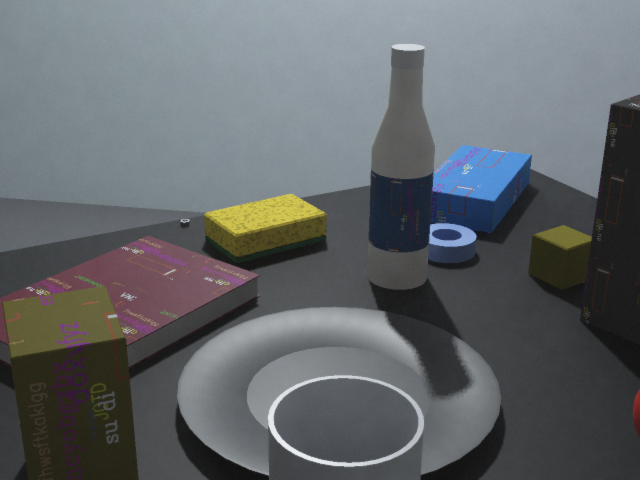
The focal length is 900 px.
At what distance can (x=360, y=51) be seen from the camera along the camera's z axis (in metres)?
3.144

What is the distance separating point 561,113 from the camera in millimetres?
3112

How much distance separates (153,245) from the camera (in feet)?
3.006

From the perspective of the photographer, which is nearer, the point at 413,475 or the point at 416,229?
the point at 413,475

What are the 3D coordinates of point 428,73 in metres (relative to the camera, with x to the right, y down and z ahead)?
(0.379, -0.581, 3.135)

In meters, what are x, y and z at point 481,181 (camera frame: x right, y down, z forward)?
(0.189, -0.069, 1.053)

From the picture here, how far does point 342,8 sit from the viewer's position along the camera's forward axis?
10.156ft

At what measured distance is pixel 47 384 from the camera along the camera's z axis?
1.744ft

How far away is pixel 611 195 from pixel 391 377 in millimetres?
245

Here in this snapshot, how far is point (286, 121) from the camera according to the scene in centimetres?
329.1

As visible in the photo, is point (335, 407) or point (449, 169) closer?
point (335, 407)

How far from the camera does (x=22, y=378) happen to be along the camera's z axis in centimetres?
52.4

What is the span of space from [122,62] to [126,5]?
20.9cm

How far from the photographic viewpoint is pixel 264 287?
88.2 centimetres

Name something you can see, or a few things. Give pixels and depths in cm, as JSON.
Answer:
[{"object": "box", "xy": [478, 187], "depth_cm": 103.4}]

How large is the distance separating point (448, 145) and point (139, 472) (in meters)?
2.716

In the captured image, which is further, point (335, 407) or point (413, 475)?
point (335, 407)

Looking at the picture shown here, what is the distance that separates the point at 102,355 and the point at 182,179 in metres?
2.959
